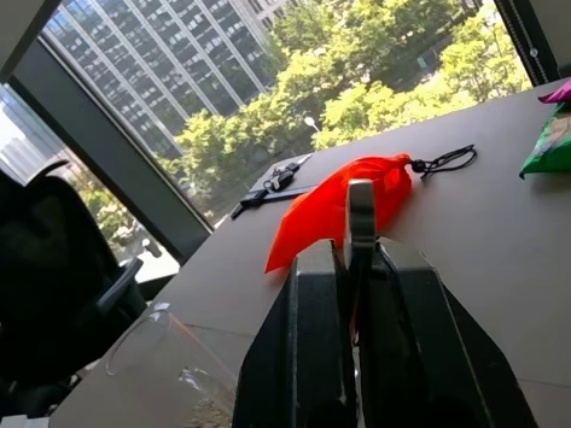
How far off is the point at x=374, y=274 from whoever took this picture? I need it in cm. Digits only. 8
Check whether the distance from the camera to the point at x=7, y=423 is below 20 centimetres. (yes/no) no
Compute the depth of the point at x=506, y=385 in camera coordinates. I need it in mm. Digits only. 61
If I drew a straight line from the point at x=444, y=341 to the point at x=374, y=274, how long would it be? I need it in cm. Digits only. 2
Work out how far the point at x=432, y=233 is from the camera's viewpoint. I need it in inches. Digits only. 18
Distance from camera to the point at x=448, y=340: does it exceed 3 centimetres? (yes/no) yes
